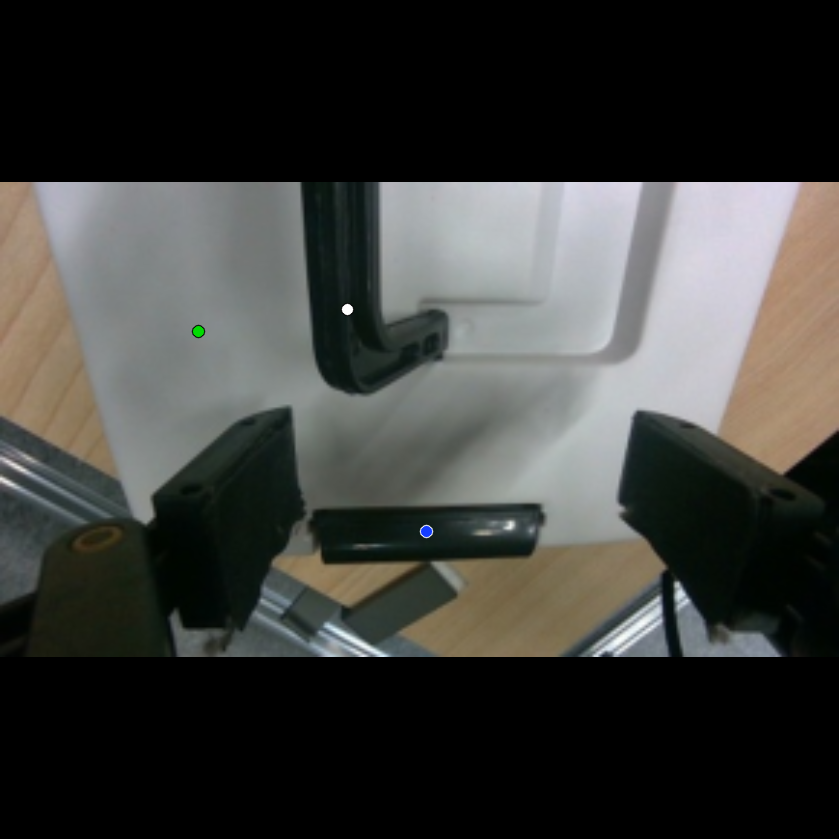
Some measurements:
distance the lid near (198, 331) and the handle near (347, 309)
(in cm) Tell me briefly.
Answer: That's roughly 5.8 cm.
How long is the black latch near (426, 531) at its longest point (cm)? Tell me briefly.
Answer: Around 6.6 cm, longest side.
